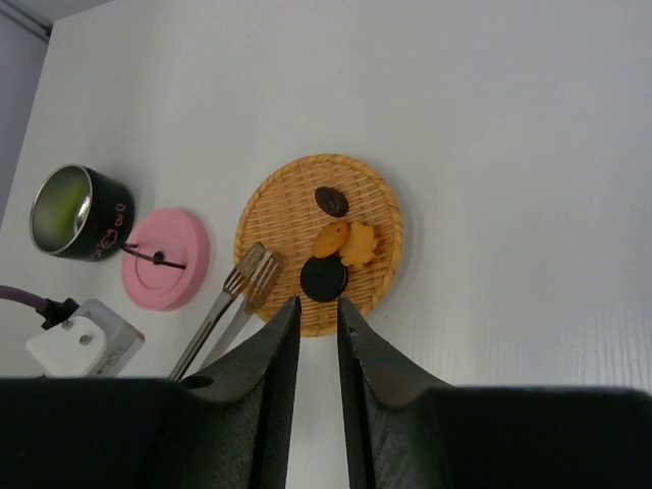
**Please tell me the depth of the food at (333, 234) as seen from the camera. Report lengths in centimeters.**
The depth is 36.9 centimeters.

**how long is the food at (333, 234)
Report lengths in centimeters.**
4.2 centimeters.

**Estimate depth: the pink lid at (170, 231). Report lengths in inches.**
It's about 18.5 inches away.

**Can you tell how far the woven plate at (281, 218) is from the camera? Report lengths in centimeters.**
About 41.5 centimeters from the camera.

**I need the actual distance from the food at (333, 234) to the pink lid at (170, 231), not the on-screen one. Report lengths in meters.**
Roughly 0.216 meters.

